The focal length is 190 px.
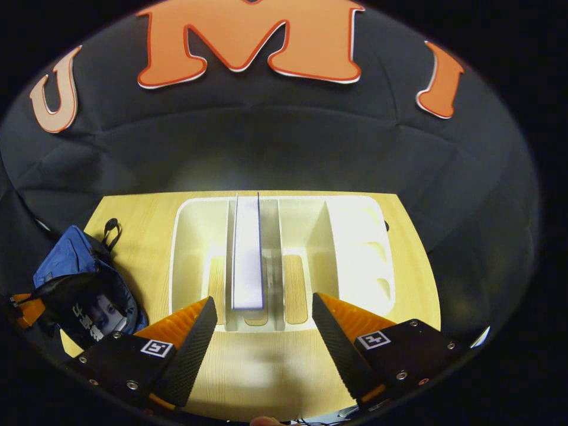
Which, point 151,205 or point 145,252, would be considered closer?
point 145,252

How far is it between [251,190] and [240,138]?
0.747ft

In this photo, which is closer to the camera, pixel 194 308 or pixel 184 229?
pixel 194 308

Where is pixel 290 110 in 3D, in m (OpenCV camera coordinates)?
(0.022, -0.237, 0.340)

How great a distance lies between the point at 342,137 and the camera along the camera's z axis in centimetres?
41.2

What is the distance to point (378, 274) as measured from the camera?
278mm

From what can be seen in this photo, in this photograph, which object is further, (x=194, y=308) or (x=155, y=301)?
(x=155, y=301)

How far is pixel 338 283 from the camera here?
272mm

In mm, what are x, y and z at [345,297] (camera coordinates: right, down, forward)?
(102, 147, 260)

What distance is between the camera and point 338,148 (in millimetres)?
447

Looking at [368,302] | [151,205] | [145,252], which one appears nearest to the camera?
[368,302]

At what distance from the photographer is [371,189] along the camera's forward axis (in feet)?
2.039

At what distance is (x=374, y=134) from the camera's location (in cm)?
39.8

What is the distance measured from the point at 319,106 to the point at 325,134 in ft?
0.277

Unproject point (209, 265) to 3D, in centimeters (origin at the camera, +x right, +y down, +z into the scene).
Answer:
(-17.7, 14.5, 41.5)

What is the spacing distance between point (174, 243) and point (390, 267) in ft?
1.189

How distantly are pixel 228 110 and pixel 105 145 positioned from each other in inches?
14.05

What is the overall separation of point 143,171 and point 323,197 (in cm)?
50.1

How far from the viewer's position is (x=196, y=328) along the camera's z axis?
0.283 feet

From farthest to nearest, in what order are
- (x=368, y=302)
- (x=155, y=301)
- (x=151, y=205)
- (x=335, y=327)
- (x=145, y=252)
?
(x=151, y=205) > (x=145, y=252) > (x=155, y=301) > (x=368, y=302) > (x=335, y=327)

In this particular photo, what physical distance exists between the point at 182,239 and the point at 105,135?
384 mm

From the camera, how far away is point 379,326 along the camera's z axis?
84 mm

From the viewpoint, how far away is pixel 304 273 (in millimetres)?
430
